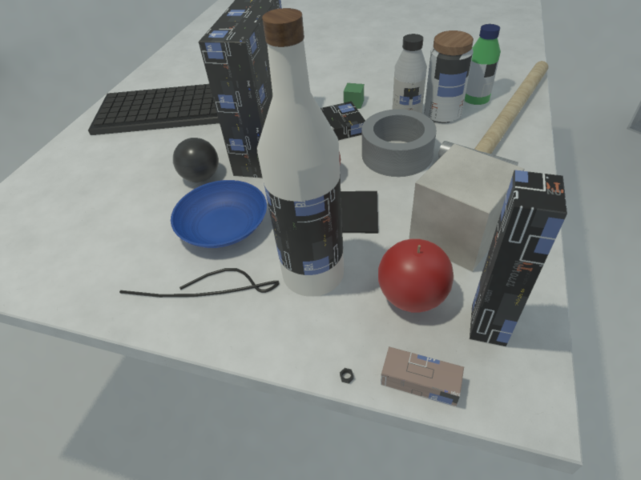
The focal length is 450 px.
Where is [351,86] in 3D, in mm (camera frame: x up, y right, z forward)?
(275, 55, 800)

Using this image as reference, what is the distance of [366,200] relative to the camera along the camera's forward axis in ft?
2.063

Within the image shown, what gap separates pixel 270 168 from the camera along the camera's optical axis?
40.0 cm

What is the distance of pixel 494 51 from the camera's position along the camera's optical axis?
724 millimetres

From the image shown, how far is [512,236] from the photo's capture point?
14.06 inches

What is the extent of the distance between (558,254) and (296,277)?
12.63 inches

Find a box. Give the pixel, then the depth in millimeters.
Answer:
(461,203), 482 millimeters

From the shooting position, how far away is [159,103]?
0.830 m

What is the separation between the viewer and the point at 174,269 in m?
0.570

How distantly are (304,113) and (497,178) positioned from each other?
0.817 ft

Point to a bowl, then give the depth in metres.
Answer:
(219, 214), 0.630 metres

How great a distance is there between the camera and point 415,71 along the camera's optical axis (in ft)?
2.208

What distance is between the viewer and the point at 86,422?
1247 millimetres

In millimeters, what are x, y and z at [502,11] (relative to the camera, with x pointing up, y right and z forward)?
(541, 431, 1061)

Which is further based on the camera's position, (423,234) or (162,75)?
(162,75)

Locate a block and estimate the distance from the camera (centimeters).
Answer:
(354, 94), 78.6 centimeters

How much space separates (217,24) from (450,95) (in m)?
0.369

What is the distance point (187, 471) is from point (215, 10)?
1.205m

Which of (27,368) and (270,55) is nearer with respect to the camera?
(270,55)
